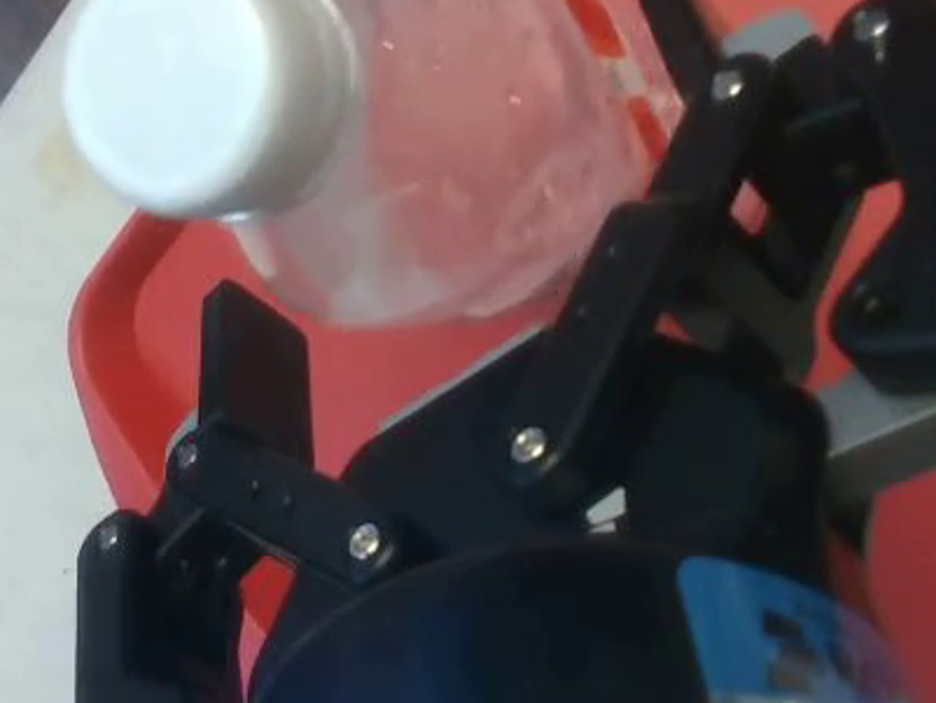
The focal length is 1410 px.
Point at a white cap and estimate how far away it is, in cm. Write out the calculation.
Position in the image: (213, 75)
Edge pixels: (65, 66), (349, 108)
Span in the image = √((349 - 65)² + (108 - 66)²) = 287 px
Actual span ≈ 3.5 cm
Distance = focal length × actual span / span in the image = 1410 × 3.5 / 287 = 17.2 cm
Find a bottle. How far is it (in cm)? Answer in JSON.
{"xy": [414, 120], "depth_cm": 19.0}
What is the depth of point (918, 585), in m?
0.346
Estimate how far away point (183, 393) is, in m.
0.443
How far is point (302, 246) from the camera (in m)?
0.199
